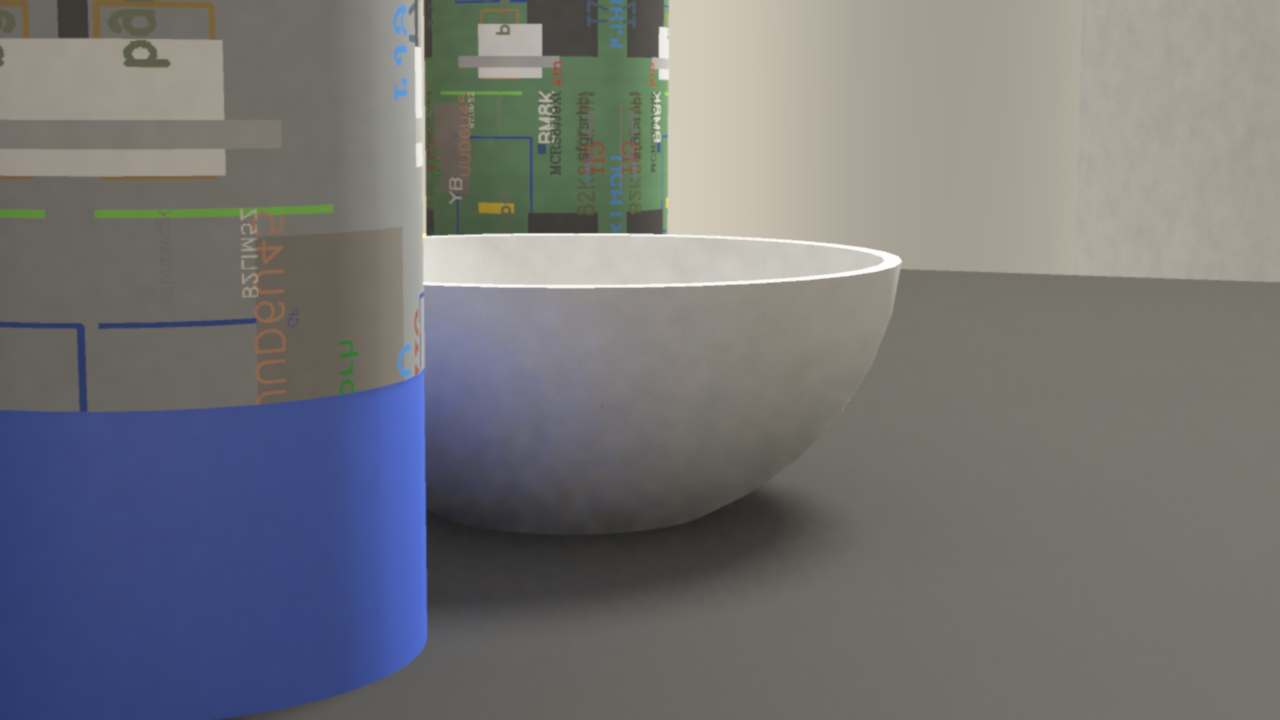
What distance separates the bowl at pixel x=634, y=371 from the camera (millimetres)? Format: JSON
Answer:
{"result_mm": 322}
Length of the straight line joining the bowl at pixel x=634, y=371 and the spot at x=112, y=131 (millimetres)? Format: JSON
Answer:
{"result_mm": 109}
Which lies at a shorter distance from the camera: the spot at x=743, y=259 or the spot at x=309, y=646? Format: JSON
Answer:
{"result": "spot at x=309, y=646"}
